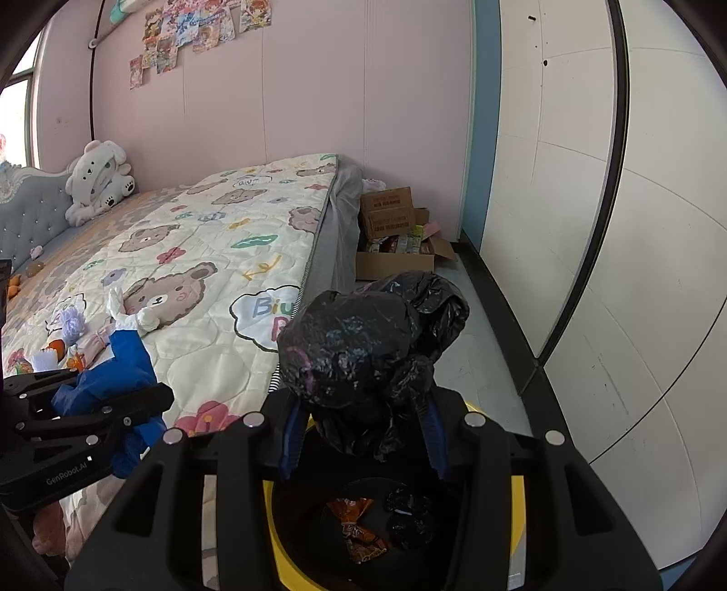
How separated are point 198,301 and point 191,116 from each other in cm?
172.3

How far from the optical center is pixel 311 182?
3.395 feet

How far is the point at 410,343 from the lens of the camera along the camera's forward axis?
0.087 metres

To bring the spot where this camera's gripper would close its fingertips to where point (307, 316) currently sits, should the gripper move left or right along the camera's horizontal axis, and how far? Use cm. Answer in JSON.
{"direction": "left", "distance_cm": 2.1}

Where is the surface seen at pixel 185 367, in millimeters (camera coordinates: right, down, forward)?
(-221, 89, 283)

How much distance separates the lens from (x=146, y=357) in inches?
5.55

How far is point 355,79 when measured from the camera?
120.9 centimetres

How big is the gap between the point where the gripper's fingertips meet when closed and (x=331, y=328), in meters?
0.051

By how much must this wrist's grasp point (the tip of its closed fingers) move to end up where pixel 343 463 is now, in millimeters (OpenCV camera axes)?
(-35, 223, 243)

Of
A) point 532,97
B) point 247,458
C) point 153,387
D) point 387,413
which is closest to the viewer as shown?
point 247,458

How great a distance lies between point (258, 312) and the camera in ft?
1.246

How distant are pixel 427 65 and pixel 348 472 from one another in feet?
5.780

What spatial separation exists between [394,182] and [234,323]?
1446 millimetres

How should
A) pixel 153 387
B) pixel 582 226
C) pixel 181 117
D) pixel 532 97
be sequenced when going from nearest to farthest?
pixel 153 387
pixel 582 226
pixel 532 97
pixel 181 117

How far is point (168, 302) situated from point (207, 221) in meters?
0.454

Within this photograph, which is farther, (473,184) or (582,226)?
(473,184)

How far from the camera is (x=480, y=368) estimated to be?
1.006m

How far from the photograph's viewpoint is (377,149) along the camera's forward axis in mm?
1454

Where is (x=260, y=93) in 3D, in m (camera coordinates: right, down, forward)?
(-0.624, -1.193, 1.248)

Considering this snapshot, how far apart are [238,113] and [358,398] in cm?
185.1

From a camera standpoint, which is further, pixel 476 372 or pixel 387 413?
pixel 476 372

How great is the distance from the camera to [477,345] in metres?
1.109

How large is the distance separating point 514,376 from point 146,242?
134.6 cm

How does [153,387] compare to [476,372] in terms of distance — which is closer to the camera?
[153,387]

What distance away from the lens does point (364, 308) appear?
9.1 cm

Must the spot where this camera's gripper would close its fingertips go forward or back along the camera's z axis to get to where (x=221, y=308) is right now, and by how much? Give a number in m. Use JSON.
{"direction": "forward", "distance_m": 0.254}

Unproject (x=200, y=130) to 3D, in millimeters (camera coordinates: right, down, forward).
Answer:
(-1085, -1078, 1358)
